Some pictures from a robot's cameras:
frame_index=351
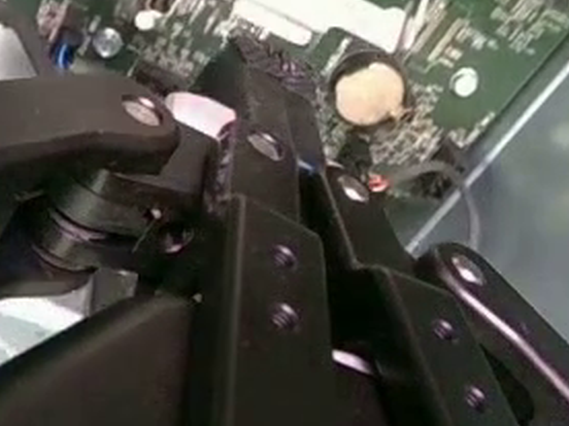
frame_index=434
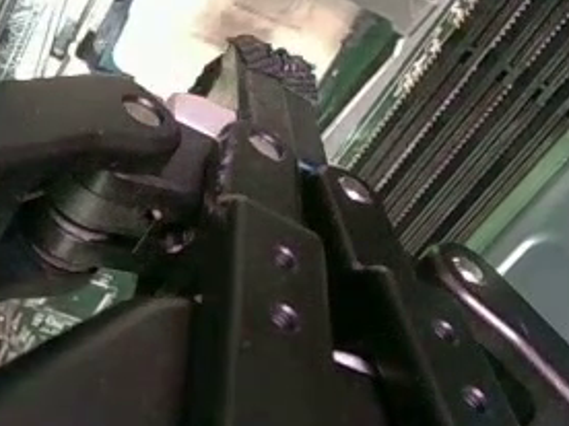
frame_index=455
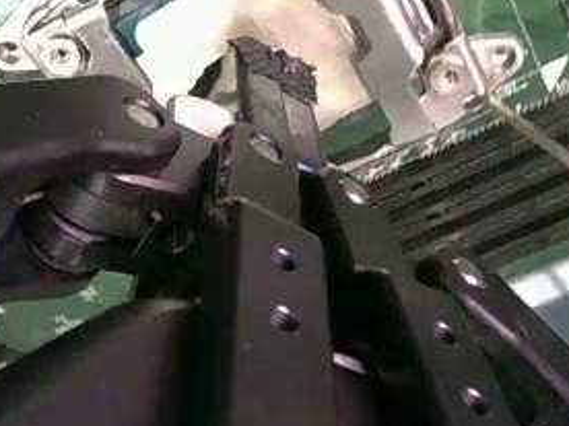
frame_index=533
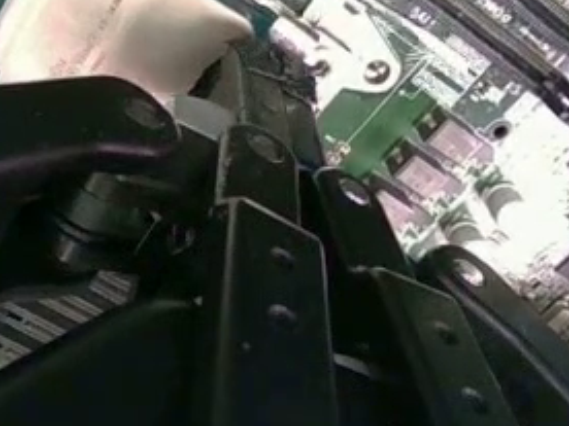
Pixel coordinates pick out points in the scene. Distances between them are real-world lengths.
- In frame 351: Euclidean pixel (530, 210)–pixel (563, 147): 0.022 m.
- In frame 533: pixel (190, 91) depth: 0.159 m.
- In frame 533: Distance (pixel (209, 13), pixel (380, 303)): 0.076 m.
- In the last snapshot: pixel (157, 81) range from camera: 0.158 m.
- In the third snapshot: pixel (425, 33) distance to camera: 0.172 m.
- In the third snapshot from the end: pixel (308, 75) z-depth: 0.157 m.
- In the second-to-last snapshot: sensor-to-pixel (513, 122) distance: 0.193 m.
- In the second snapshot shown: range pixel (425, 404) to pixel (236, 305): 0.022 m.
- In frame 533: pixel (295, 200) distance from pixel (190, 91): 0.054 m.
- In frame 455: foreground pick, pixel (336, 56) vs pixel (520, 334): Pixel (520, 334).
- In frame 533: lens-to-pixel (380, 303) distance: 0.099 m.
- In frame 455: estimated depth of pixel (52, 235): 0.106 m.
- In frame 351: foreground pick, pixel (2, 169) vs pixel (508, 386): Pixel (2, 169).
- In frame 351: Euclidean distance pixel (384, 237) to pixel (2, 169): 0.059 m.
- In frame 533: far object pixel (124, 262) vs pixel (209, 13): Pixel (209, 13).
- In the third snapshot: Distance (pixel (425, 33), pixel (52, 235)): 0.098 m.
